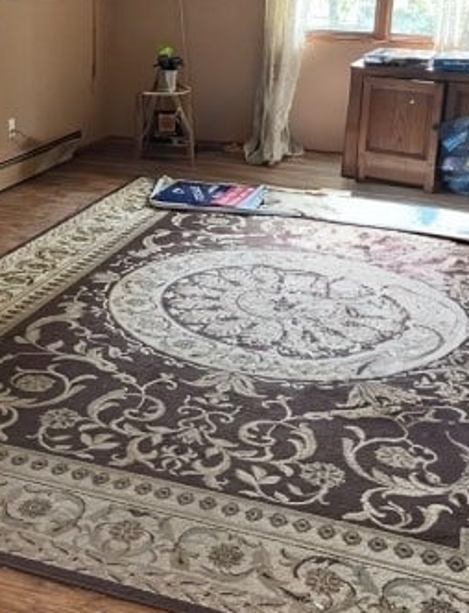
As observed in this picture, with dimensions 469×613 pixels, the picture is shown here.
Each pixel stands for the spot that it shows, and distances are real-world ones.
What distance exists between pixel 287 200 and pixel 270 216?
37cm

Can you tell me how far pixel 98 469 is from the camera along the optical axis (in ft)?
7.87

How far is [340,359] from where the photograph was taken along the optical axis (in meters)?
3.07

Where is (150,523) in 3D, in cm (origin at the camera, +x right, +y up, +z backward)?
(-22, -55, -220)

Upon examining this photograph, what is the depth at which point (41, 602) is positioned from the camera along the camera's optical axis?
194cm

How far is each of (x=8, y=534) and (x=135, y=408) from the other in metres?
0.67

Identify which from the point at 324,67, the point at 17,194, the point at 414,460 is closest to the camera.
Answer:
the point at 414,460

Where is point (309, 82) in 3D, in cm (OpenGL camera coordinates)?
(54, 160, -581)

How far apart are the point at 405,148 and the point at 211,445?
324 cm

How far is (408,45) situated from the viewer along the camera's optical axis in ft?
18.1

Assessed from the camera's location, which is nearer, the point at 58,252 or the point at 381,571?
the point at 381,571

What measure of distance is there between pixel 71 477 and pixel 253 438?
0.56m

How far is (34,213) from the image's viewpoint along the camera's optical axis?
453cm

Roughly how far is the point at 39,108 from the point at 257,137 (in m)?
1.55

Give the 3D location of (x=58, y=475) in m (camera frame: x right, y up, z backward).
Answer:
(-0.49, -0.47, -2.36)

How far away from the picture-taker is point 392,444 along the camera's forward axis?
259 cm

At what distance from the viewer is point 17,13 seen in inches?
189

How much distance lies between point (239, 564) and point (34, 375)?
113cm

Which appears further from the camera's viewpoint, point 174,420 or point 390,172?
point 390,172

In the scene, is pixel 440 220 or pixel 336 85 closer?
pixel 440 220

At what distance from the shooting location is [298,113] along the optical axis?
5928 millimetres

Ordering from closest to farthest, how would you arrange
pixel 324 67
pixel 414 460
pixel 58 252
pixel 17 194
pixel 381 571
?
pixel 381 571, pixel 414 460, pixel 58 252, pixel 17 194, pixel 324 67

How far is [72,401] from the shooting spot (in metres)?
2.73
